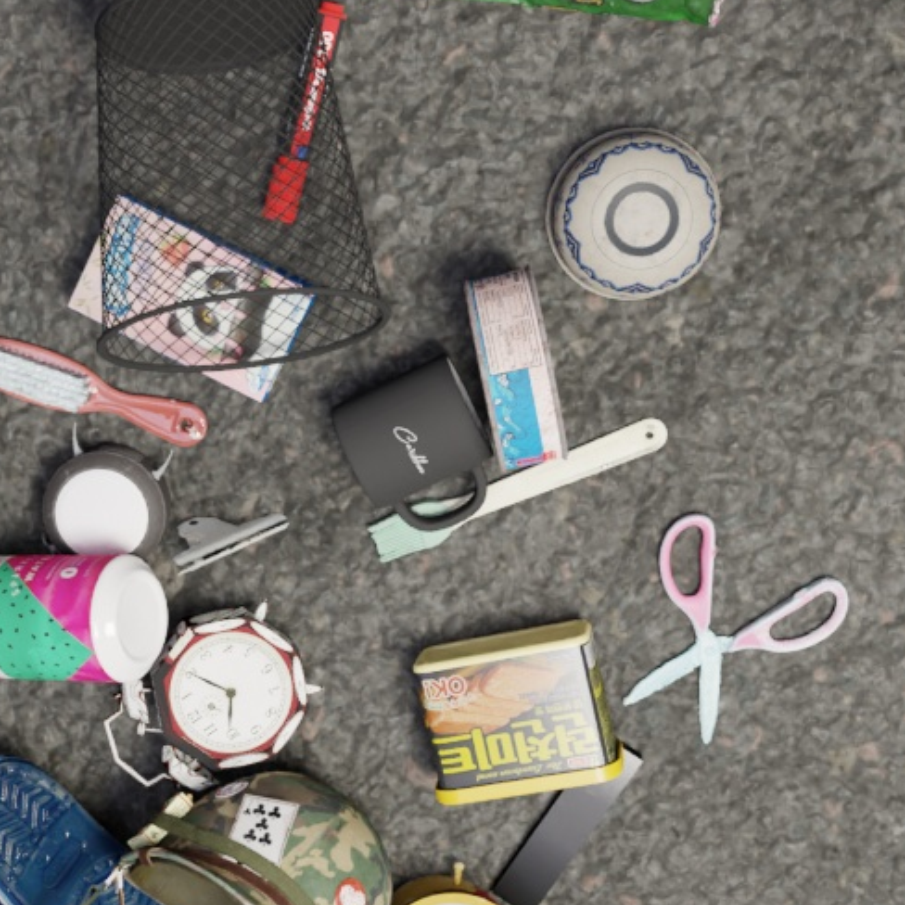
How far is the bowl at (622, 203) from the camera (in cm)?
111.8
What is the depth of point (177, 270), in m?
1.167
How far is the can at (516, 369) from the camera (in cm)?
111.7
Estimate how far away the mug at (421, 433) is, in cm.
116.8
